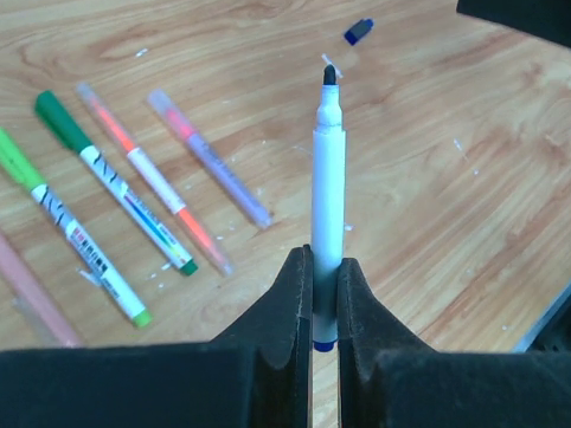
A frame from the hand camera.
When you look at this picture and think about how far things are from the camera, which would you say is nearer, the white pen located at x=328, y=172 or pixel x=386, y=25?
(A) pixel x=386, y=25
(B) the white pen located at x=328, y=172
B
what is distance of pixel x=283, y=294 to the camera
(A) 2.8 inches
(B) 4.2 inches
B
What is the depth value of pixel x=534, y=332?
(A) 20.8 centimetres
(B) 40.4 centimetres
B
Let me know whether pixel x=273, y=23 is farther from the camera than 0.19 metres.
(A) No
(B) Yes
B
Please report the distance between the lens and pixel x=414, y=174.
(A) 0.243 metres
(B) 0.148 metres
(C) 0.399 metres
C
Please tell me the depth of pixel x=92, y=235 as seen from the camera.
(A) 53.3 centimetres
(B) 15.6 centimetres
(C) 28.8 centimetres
C
